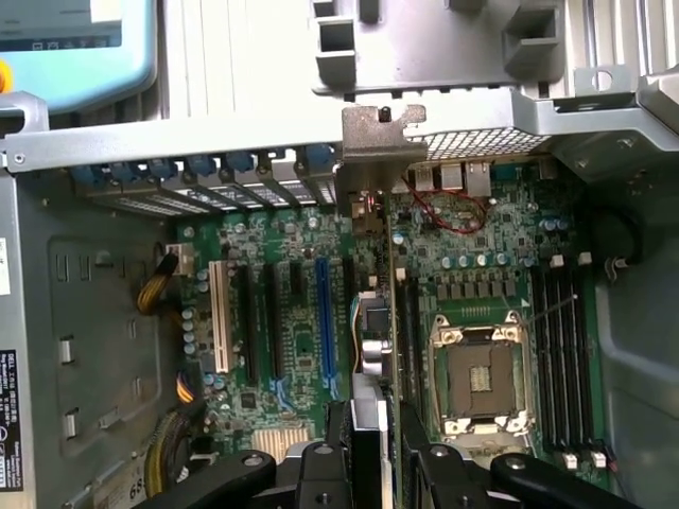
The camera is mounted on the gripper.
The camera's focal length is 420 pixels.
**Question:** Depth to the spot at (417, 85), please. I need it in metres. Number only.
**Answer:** 0.342

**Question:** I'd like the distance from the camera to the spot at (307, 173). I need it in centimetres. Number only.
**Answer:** 22.1

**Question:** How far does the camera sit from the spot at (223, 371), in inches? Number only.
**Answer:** 12.6

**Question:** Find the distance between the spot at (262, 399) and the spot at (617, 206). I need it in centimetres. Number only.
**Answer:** 29.5

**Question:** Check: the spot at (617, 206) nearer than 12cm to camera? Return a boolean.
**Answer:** false

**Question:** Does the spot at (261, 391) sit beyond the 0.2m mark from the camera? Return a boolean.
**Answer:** true

